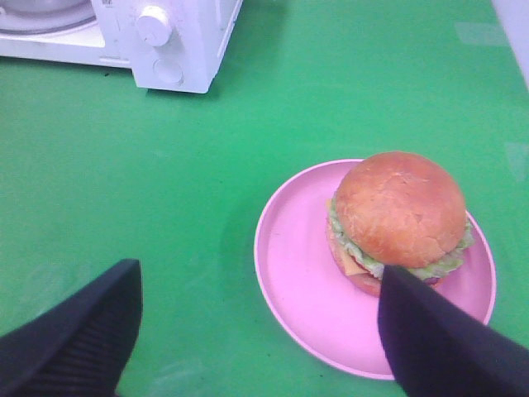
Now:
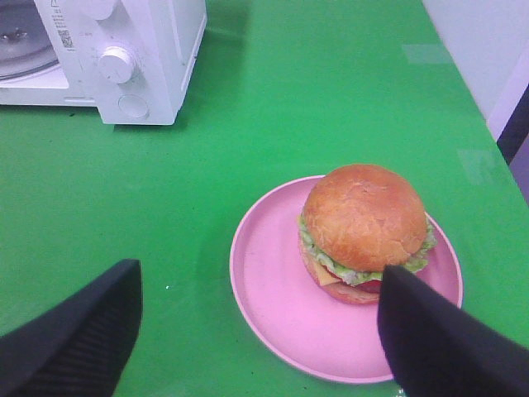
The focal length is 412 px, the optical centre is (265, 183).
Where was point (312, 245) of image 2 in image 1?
[341, 233]
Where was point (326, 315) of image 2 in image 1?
[348, 305]
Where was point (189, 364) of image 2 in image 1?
[207, 338]
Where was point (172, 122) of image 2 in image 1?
[206, 90]
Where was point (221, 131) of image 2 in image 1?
[254, 103]
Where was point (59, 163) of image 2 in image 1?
[92, 124]
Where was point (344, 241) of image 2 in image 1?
[376, 233]
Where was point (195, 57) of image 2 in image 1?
[234, 22]
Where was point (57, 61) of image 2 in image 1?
[94, 18]
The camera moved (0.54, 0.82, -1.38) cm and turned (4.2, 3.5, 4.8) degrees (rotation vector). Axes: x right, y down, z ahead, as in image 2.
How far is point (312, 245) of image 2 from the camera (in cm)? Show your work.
In image 1: (341, 233)
Lens distortion: small
Corrected for the turn = (341, 233) rotated by (-4.2, -3.5, -4.8) degrees = (321, 258)
Disparity in y = 258 - 245 = 13 px
Pixels from centre = 258 - 183 = 75 px
Depth = (focal length × move down - pixels from centre × move ahead) / disparity = (412 × 0.82 - 75 × (-1.38)) / 13 = (337.84 - (-103.5)) / 13 = 441.34 / 13 = 33.9 cm
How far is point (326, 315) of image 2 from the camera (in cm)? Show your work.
In image 1: (348, 305)
Lens distortion: small
Corrected for the turn = (348, 305) rotated by (-4.2, -3.5, -4.8) degrees = (335, 331)
Disparity in y = 331 - 315 = 16 px
Pixels from centre = 331 - 183 = 148 px
Depth = (focal length × move down - pixels from centre × move ahead) / disparity = (412 × 0.82 - 148 × (-1.38)) / 16 = (337.84 - (-204.24)) / 16 = 542.08 / 16 = 33.9 cm
